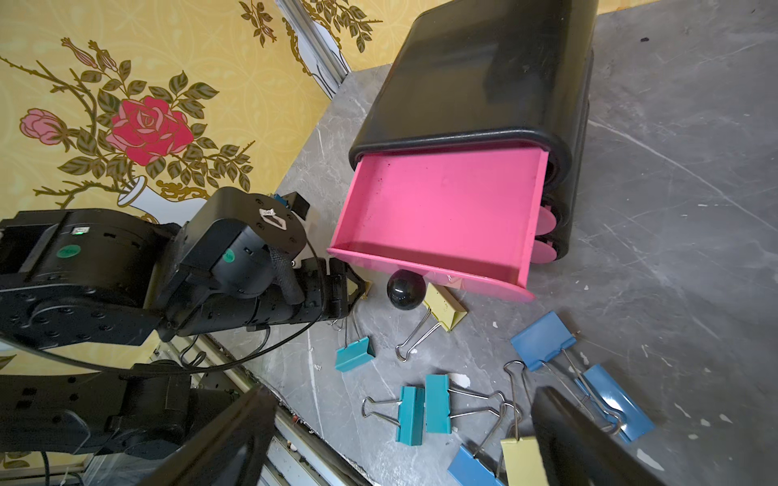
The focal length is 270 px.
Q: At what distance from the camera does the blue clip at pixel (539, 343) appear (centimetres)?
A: About 26.5cm.
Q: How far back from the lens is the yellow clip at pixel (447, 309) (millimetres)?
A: About 316mm.
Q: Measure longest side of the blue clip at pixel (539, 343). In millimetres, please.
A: About 50mm.
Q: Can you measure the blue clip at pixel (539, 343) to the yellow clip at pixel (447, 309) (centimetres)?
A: About 9.6cm.
